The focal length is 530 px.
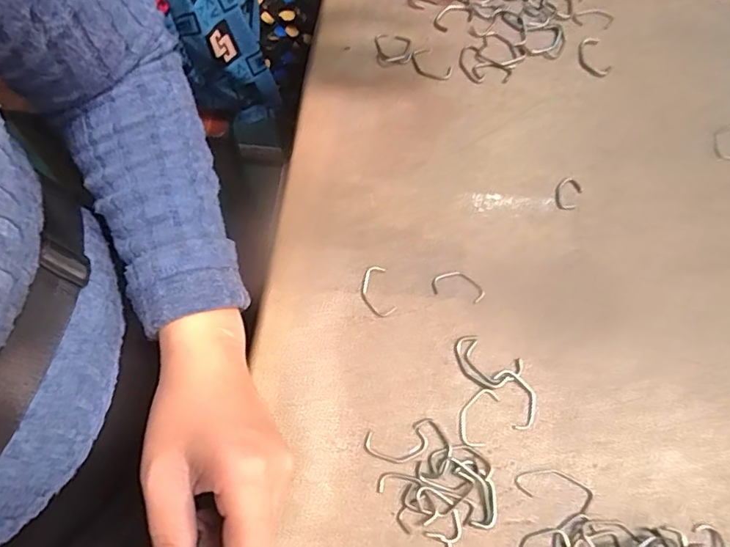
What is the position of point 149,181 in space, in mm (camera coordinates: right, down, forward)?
(-117, -50, 276)

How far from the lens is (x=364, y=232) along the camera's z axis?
0.337 m

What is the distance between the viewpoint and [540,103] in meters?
0.381

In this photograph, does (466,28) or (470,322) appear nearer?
(470,322)

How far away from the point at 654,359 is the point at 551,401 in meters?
0.068

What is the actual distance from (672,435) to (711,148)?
196 mm

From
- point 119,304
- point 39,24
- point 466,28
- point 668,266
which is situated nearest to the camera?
point 39,24

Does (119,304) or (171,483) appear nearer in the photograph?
(171,483)

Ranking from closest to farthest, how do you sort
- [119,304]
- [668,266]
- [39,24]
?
[39,24]
[119,304]
[668,266]

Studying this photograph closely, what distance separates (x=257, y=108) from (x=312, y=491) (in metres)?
0.395

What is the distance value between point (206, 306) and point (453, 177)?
18.4 centimetres

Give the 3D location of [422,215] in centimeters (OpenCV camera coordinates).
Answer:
(3.6, -3.8, 34.3)

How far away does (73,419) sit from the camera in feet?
0.869

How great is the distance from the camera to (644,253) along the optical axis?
345 millimetres

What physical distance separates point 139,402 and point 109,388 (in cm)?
2.7

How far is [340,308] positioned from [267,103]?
308 mm

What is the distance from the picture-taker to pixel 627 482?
29.4 centimetres

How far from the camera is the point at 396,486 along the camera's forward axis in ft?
0.937

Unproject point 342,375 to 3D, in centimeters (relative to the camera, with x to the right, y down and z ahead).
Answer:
(-1.3, 5.9, 30.5)

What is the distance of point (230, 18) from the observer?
45.9 cm

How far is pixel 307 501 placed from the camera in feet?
0.920

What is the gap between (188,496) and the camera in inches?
9.01

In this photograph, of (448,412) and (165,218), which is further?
(448,412)
